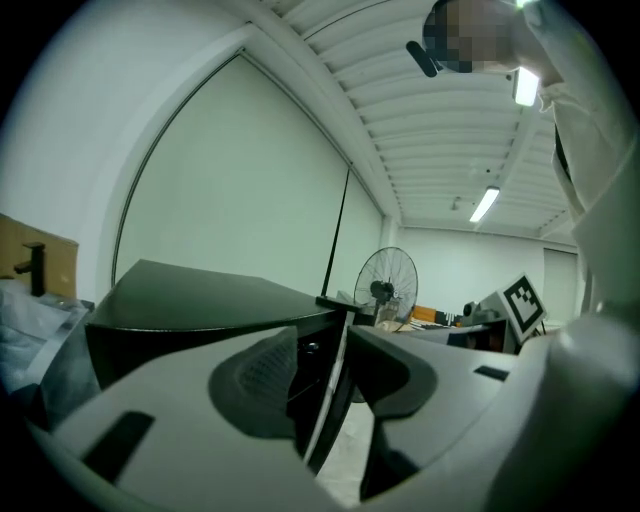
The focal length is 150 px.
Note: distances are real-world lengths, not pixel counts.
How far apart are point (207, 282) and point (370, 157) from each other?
2249 millimetres

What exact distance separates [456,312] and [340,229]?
3.349 meters

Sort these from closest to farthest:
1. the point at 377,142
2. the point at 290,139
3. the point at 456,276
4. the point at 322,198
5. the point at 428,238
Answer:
1. the point at 290,139
2. the point at 322,198
3. the point at 377,142
4. the point at 456,276
5. the point at 428,238

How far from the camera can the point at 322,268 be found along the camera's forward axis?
63.41 inches

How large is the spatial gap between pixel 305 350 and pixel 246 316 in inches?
7.80

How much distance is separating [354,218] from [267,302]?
2.000 meters

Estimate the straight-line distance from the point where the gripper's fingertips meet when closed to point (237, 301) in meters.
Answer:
0.163

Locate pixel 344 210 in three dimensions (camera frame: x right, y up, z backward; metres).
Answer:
(0.294, 0.536, -1.836)

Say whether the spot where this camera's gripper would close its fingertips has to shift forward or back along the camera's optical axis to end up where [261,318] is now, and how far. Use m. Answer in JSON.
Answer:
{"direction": "forward", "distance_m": 0.053}

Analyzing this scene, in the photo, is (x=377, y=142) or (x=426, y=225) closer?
(x=377, y=142)

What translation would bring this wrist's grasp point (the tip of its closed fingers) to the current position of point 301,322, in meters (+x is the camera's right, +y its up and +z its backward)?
(-0.036, -0.045, -0.092)

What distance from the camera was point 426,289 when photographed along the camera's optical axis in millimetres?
3099

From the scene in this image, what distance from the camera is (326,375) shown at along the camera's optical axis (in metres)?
0.278

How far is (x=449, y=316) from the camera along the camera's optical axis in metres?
2.667

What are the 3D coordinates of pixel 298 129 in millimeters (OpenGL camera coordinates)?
(-202, 1110, -1121)

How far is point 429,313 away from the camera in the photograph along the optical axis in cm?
289.6

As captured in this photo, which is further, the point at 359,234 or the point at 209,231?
the point at 359,234

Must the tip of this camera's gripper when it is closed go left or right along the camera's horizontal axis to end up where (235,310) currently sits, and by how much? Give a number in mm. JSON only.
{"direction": "left", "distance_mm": 114}

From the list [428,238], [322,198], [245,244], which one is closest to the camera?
[245,244]

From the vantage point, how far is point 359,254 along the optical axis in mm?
2306

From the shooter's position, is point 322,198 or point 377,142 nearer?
point 322,198

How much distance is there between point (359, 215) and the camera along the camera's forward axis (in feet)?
7.184

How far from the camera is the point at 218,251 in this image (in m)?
0.789

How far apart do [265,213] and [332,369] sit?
0.993 metres

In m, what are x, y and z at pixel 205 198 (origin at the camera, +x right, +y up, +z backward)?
(-0.639, 0.303, -0.689)

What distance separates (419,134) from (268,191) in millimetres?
1858

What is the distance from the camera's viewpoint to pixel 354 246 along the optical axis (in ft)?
6.983
